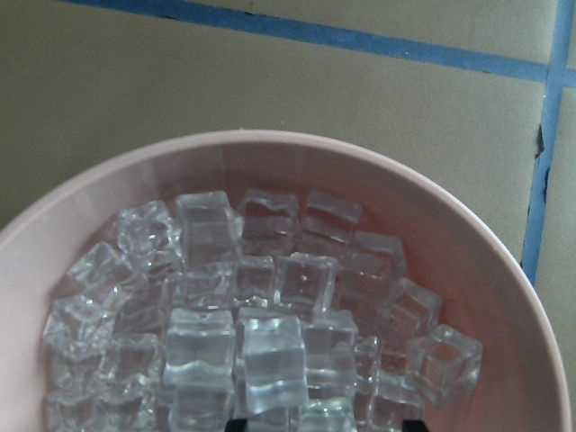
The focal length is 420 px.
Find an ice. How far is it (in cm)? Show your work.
Location: (445, 357)
Opposite edges: (415, 338), (473, 387)
Size in the image = √((473 − 415)² + (387 − 338)²) = 76 px
Physical size ≈ 3.0 cm
Depth = focal length × physical size ÷ size in the image = 420 × 3.0 ÷ 76 = 16.6 cm
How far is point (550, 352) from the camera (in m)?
0.13
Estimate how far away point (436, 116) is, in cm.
22.7
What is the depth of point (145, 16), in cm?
20.9
